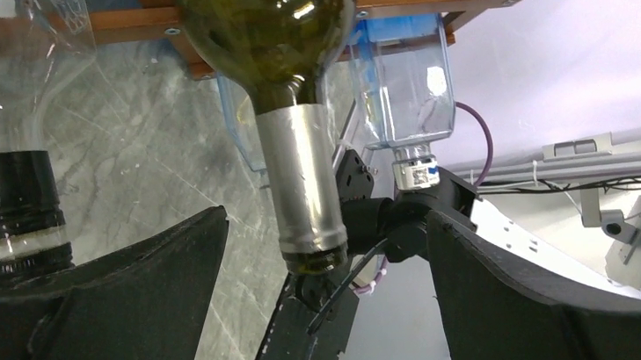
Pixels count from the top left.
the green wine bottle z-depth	13.9 cm.
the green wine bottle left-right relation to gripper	Left.
